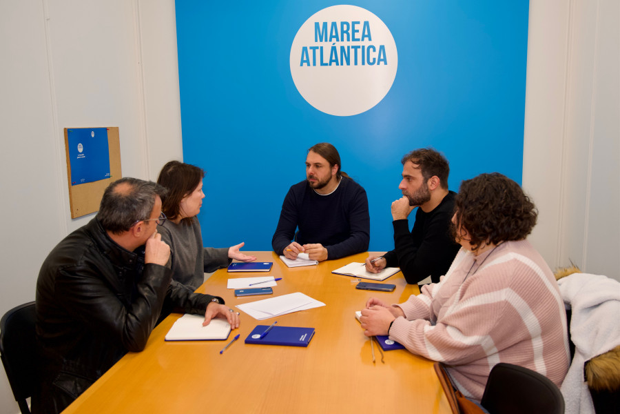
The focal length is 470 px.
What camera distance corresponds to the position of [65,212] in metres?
3.01

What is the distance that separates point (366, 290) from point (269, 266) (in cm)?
65

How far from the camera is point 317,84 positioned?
3.93 metres

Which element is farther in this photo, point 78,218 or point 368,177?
point 368,177

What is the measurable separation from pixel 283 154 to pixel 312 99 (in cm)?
52

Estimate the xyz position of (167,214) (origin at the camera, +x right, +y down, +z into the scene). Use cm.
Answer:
(-76, 4, 249)

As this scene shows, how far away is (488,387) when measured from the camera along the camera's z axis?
1.39 metres

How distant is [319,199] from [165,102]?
177 cm

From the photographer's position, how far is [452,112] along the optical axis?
3.84 metres

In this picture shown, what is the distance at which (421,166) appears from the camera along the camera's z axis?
8.70 ft

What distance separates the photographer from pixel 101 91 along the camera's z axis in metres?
3.49

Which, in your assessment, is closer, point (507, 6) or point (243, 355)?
point (243, 355)

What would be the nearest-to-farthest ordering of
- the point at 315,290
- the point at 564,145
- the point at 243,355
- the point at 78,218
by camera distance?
1. the point at 243,355
2. the point at 315,290
3. the point at 78,218
4. the point at 564,145

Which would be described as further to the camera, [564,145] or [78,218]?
[564,145]

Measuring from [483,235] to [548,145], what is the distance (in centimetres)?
259

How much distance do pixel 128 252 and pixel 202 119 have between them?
250 centimetres

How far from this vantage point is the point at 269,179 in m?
4.08

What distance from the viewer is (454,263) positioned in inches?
80.4

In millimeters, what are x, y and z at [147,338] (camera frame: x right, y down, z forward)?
(-585, 473, 1699)

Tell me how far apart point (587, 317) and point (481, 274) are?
1.09 feet

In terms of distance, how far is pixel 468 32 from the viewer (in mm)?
3738

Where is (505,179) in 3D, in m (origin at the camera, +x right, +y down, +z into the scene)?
(0.71, -0.10, 1.71)

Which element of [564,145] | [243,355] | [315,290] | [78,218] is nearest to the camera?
[243,355]
